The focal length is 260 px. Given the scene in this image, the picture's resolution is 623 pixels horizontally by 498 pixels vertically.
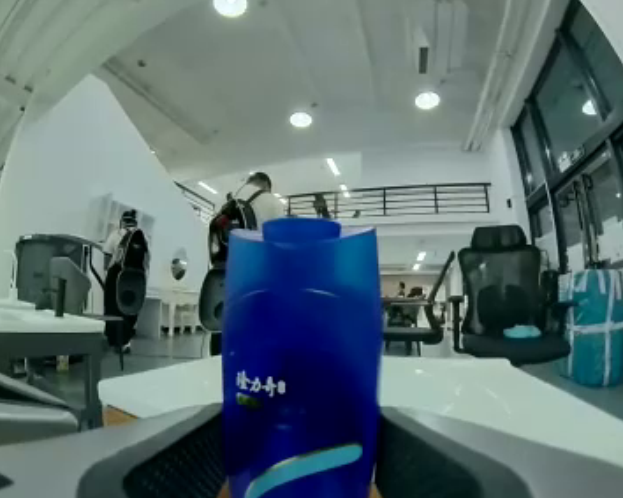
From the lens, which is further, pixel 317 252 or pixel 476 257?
pixel 476 257

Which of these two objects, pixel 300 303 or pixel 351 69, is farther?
pixel 351 69

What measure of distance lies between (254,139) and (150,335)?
574.9 cm

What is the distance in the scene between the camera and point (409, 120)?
5975 millimetres

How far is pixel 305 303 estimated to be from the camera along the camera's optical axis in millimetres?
70

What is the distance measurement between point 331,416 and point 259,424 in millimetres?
22

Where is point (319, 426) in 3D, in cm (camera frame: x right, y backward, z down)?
(0.2, -6.6, 5.0)

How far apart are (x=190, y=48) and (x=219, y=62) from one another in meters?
0.641

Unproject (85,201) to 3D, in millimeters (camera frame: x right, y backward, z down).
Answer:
(-2645, -2553, -620)

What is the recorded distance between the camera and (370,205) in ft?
21.132

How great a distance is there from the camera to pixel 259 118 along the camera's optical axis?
641.4 cm

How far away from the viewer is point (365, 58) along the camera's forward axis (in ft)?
15.268

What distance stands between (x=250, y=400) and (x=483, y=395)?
0.374 m

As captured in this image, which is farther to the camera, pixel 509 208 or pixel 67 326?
pixel 509 208

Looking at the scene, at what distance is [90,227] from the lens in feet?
8.621

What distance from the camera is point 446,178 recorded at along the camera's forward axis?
595.3 cm

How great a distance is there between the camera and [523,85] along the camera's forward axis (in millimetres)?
3578
